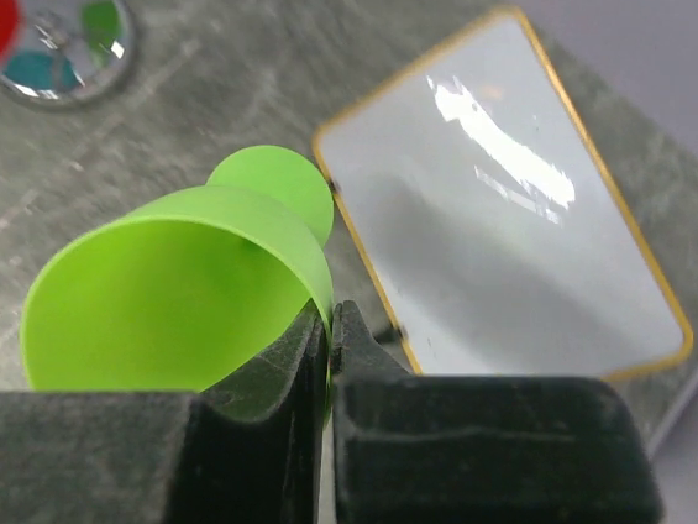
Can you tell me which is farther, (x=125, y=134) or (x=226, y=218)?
(x=125, y=134)

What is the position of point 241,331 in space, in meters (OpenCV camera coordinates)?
(-0.041, 0.026, 0.186)

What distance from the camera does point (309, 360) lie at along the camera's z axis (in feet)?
0.314

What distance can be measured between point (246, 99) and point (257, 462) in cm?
49.4

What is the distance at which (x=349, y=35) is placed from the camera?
50.9 cm

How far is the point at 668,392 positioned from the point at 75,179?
61.9 centimetres

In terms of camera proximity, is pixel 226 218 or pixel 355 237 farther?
pixel 355 237

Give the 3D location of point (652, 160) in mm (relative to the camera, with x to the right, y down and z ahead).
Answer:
(332, -111, 520)

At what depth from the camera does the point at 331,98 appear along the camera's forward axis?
0.496 m

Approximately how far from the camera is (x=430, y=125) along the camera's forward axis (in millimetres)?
407

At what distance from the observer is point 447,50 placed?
0.393 meters

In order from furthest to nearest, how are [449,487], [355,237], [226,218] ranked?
[355,237], [226,218], [449,487]

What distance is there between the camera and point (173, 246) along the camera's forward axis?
0.177 metres

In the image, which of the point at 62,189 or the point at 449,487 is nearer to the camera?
the point at 449,487

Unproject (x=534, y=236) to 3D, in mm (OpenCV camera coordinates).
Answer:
(147, -20, 382)

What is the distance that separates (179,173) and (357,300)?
0.212 m

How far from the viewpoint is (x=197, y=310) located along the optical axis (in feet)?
0.601

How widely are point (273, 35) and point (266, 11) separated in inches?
1.12

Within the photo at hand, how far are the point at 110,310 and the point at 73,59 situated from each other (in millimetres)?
415

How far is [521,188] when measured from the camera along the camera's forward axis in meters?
0.382

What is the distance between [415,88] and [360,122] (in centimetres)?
5.8

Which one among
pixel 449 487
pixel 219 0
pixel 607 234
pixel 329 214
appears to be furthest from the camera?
pixel 219 0

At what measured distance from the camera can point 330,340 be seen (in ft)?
0.383
